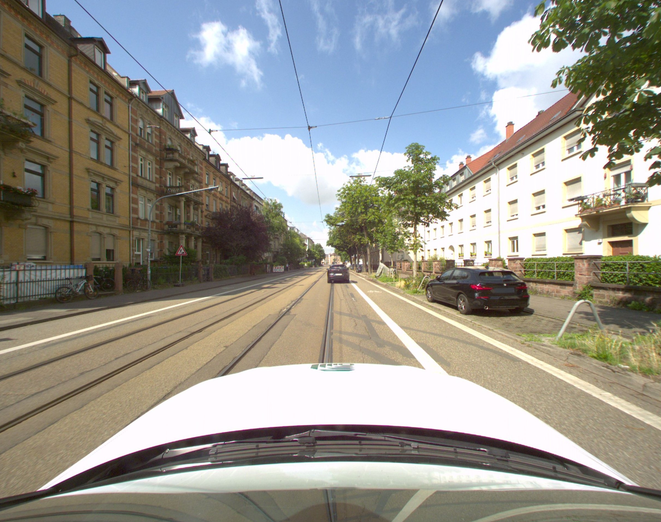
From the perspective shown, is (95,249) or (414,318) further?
(95,249)

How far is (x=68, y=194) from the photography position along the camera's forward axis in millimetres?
17341

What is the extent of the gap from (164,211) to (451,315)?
28305 mm

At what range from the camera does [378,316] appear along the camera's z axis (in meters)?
7.77

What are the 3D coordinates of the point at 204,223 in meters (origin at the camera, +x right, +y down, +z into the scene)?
(-16.74, -4.85, 35.37)

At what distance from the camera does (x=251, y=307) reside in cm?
976

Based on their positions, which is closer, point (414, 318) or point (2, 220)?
point (414, 318)

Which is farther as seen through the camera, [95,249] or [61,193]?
[95,249]

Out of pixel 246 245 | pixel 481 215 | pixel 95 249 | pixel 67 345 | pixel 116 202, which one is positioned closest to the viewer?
pixel 67 345

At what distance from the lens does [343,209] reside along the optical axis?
120 feet

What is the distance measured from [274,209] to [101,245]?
32.8m

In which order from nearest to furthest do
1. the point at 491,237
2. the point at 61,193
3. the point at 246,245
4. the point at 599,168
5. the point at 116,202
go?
the point at 599,168 < the point at 61,193 < the point at 116,202 < the point at 491,237 < the point at 246,245

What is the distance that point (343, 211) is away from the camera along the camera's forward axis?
41.1m

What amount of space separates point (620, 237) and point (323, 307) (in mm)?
16027

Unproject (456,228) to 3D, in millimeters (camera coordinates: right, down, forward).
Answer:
(15281, -3880, 32503)

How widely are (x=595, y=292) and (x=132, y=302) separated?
17503 millimetres

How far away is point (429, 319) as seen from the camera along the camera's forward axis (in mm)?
7514

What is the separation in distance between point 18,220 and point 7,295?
8.29 metres

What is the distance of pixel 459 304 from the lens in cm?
845

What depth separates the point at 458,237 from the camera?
31.9 metres

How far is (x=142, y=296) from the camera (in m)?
13.0

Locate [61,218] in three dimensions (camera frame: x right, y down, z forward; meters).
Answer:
(-16.80, -2.63, 16.54)

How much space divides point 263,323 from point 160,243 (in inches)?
966
